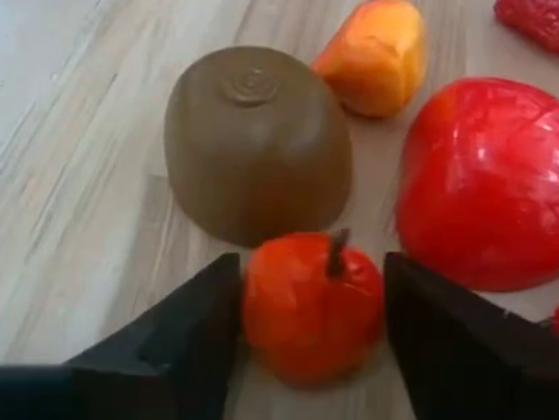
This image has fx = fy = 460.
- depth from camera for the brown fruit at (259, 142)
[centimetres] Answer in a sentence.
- The distance from the camera to the brown fruit at (259, 142) is 9.8 cm.
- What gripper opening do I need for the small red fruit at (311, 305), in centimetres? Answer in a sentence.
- The real width of the small red fruit at (311, 305) is roughly 2.9 cm.
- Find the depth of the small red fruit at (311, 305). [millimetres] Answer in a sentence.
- The small red fruit at (311, 305) has a depth from the camera of 89 mm.
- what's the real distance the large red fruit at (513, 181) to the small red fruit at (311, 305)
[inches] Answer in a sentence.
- The distance separating the large red fruit at (513, 181) and the small red fruit at (311, 305) is roughly 2.0 in.
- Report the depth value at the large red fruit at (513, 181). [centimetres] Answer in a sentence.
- Looking through the camera, the large red fruit at (513, 181) is about 9.7 cm away.
